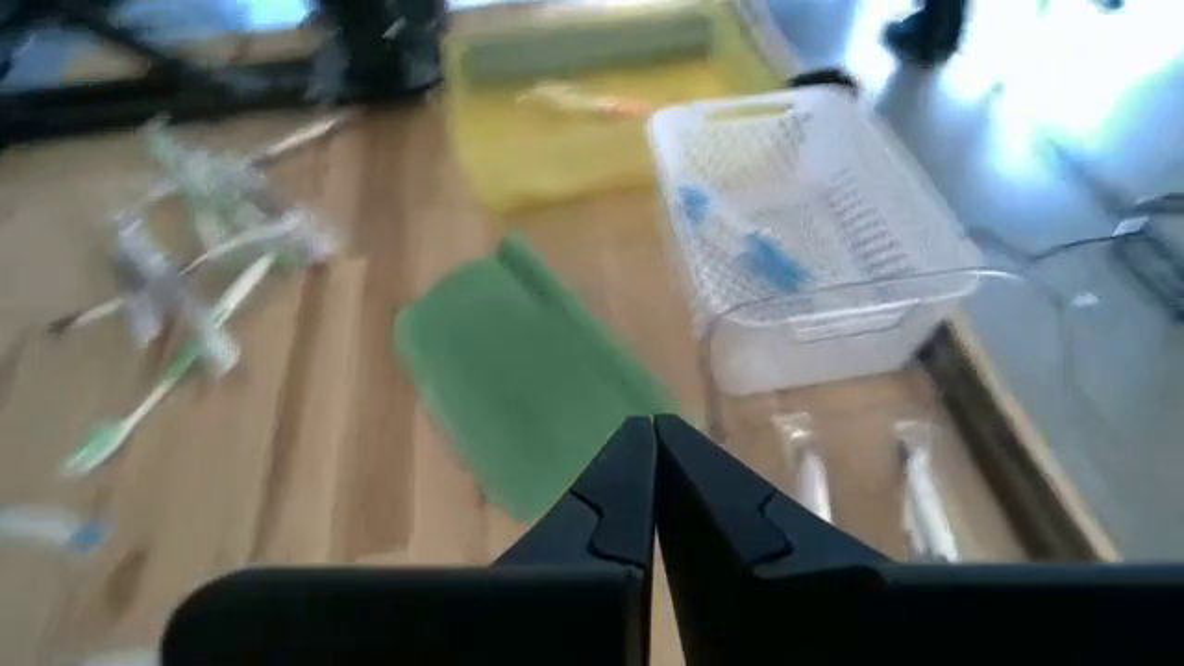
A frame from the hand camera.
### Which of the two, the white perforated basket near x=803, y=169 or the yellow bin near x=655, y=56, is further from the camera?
The yellow bin

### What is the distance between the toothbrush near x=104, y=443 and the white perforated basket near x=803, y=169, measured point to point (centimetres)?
Approx. 50.2 cm

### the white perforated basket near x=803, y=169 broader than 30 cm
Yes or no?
No

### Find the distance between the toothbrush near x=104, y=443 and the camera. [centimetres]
Approx. 35.9 cm

